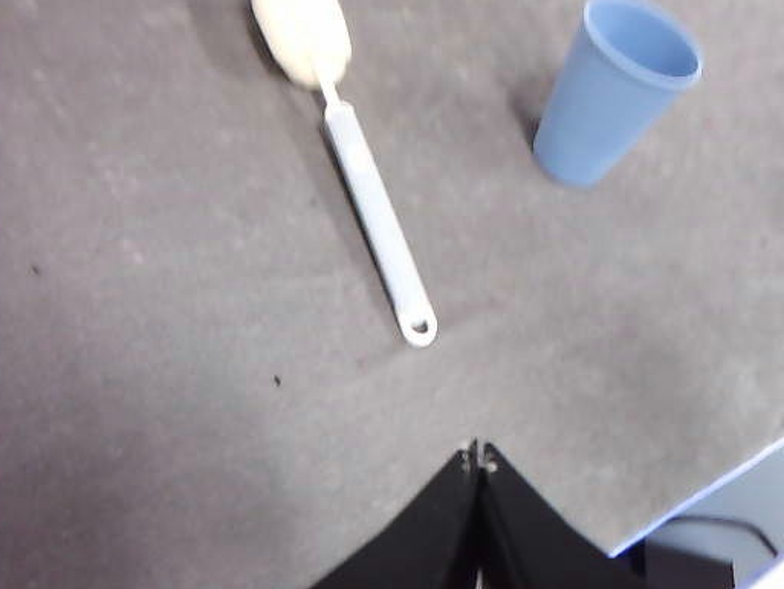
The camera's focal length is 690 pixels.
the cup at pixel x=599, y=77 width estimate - 7 cm
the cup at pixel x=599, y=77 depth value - 43 cm
